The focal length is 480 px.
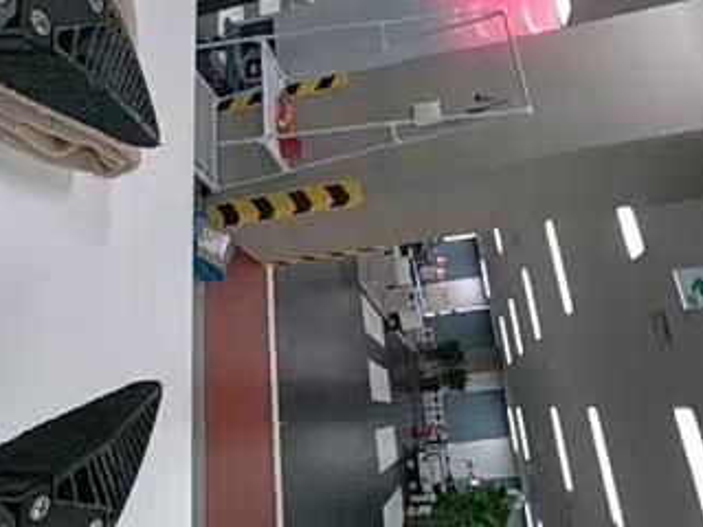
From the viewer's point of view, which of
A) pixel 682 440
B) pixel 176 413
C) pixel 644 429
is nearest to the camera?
pixel 176 413

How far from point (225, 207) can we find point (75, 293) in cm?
206.2

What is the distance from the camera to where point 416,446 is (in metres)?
11.225

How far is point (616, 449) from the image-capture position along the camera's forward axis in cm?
504.1

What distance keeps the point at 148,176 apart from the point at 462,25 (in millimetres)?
2221

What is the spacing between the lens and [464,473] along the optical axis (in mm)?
13063

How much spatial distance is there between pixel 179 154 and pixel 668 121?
7.107 ft

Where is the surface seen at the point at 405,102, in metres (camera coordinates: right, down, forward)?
(0.262, -0.793, 2.337)

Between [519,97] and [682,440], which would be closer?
[519,97]

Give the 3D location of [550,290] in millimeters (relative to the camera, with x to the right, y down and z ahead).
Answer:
(2884, 399, 6949)

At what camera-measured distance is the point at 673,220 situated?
10.419ft

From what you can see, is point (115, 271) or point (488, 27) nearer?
point (115, 271)

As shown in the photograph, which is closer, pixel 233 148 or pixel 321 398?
pixel 233 148

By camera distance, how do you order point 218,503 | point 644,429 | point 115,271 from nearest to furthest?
point 115,271
point 218,503
point 644,429

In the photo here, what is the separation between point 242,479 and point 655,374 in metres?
3.308

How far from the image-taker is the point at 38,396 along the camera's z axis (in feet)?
1.087

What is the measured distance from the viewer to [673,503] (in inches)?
151.68

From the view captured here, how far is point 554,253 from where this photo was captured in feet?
20.214

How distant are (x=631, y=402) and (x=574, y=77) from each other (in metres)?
3.500

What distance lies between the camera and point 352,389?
5386 mm

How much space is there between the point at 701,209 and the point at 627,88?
1.227m

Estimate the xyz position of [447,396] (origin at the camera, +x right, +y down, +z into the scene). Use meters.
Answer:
(2.704, 3.781, 13.599)

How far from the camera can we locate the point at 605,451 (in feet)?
17.547
